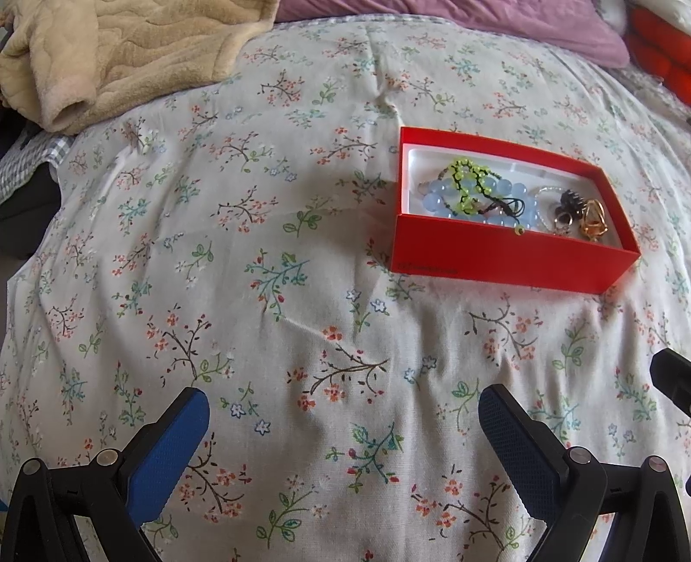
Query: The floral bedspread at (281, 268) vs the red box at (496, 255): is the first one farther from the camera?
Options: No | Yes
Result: Yes
